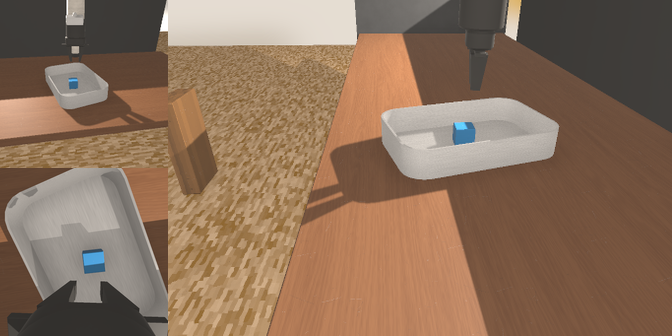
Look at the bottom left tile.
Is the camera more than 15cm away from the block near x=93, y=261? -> Yes.
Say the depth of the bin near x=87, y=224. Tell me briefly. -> About 25.5cm.
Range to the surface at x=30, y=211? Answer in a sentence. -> That's 25.4cm.
